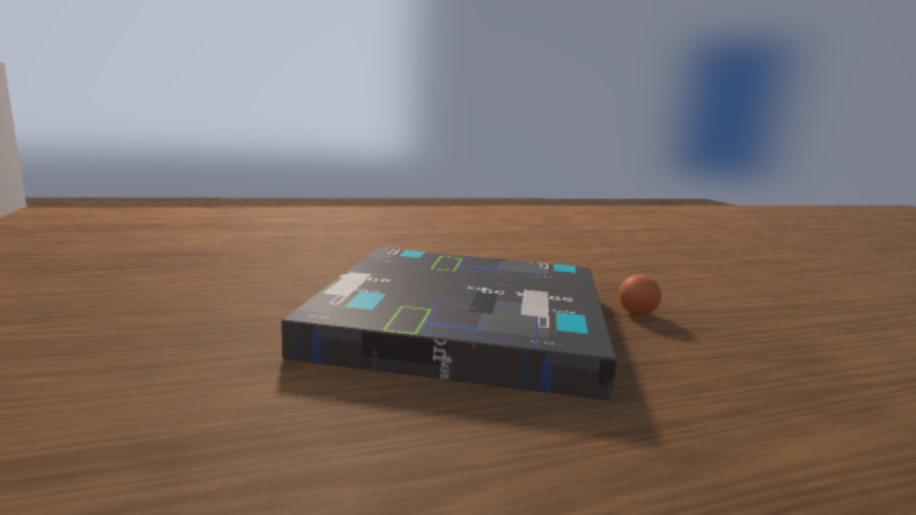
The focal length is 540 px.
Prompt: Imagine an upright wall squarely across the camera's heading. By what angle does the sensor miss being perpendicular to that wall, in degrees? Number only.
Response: 75

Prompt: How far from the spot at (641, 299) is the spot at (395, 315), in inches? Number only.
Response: 9

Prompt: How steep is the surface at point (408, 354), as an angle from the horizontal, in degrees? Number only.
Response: 90

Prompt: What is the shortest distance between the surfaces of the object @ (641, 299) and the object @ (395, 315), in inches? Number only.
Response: 1

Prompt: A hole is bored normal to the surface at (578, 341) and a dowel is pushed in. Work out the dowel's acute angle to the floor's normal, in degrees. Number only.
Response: 0

